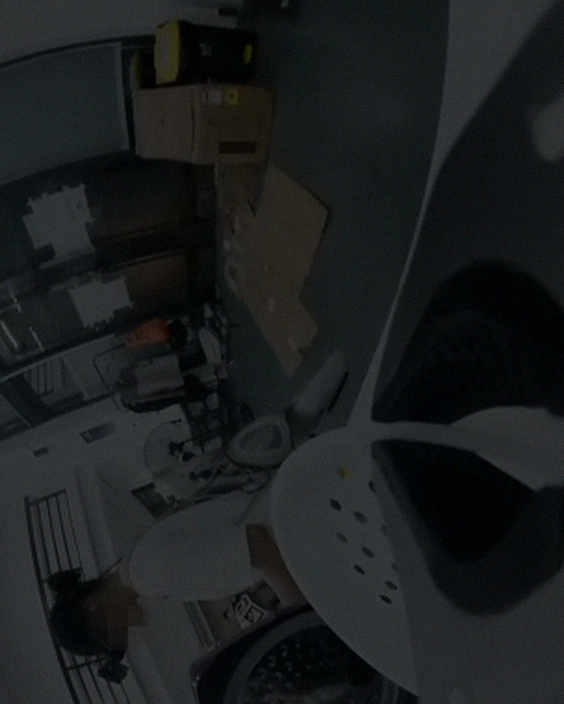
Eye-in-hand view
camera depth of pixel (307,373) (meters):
2.1
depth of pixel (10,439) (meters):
2.4
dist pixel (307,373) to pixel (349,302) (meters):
0.7
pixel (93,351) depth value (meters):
2.7
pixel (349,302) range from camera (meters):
1.6
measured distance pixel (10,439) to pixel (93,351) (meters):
1.7
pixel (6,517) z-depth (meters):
2.5
